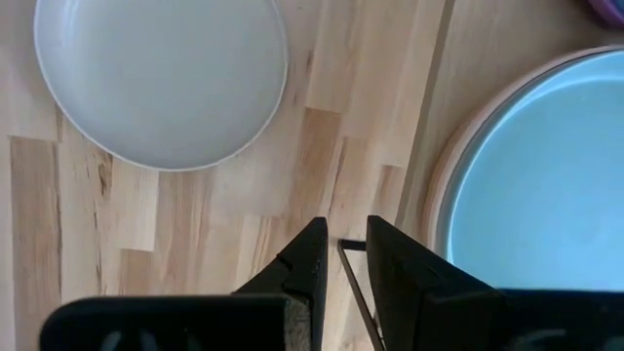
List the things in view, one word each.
Plates, gripper, wood
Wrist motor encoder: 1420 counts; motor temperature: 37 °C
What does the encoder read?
The encoder reads 1420 counts.
am i right that the pale teal plate near (536, 166) is further from camera than the spot at (176, 22)
No
What's the distance to the spot at (491, 26) from the camera position?
About 17.2 centimeters.
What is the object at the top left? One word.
Plate
which is deeper the spot at (337, 332) or the spot at (25, 121)
That would be the spot at (337, 332).
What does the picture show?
A black gripper is over a wooden surface with a whitish plate on the left and a light blue one on the right.
